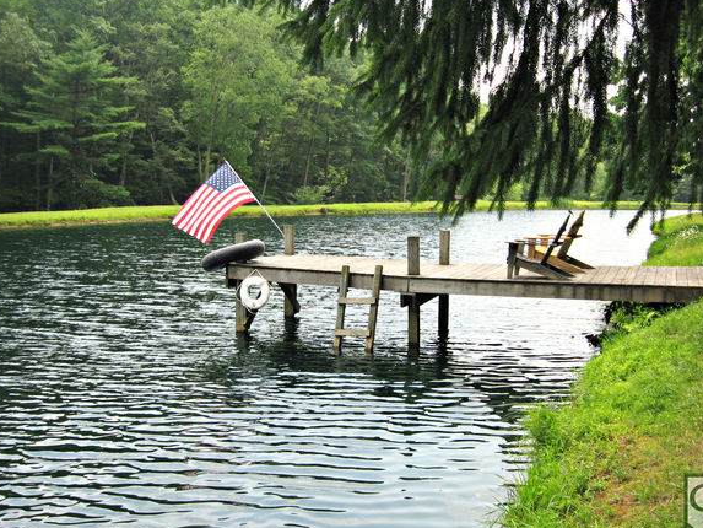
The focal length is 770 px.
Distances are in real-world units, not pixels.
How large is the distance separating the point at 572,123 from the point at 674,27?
94 cm

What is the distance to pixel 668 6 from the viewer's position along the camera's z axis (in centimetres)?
469

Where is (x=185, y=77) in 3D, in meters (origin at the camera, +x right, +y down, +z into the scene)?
(-15.80, -17.75, 74.39)

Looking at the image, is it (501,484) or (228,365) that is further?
(228,365)

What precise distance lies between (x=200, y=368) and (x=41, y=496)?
590 centimetres

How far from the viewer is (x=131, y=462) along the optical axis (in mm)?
9108

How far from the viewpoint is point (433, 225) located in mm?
64106

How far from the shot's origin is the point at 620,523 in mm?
5696

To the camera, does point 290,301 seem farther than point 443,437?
Yes

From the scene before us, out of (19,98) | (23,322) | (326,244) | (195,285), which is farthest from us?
(19,98)

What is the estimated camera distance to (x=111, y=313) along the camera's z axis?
20.0 m

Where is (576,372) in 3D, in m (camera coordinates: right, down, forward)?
(3.89, 1.88, 13.29)

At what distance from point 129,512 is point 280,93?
75452 mm

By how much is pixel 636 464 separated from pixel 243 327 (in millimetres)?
11679

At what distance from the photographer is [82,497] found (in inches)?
318

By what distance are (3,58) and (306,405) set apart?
57387 millimetres

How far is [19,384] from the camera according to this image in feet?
42.4

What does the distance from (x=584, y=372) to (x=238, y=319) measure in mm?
8108

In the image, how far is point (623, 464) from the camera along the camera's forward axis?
6.80 meters

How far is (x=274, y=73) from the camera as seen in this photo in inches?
3016

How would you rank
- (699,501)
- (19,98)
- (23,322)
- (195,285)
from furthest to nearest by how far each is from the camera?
(19,98) → (195,285) → (23,322) → (699,501)

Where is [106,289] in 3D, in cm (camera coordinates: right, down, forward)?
(-770, 79, 2449)
